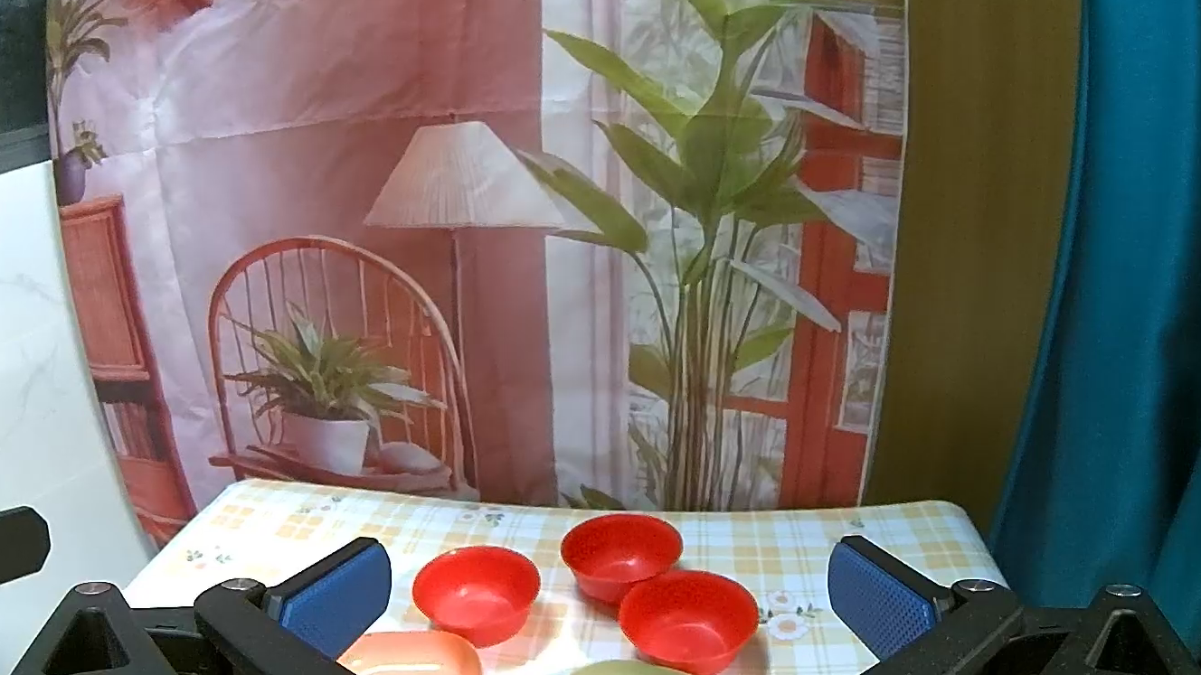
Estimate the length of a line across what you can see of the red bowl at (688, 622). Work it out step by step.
Physical span ≈ 11.3 cm
Opposite edges: (622, 600), (749, 637)
Span in pixels = √((749 − 622)² + (637 − 600)²) = 132 px
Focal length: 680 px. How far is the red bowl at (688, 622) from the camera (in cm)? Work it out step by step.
Distance = focal length × physical span ÷ span in pixels = 680 × 11.3 ÷ 132 = 58.2 cm
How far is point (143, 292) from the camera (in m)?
0.860
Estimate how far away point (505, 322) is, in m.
0.793
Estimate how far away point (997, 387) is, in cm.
76.9
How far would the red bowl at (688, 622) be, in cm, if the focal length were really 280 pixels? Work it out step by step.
Distance = focal length × physical span ÷ span in pixels = 280 × 11.3 ÷ 132 = 24.0 cm
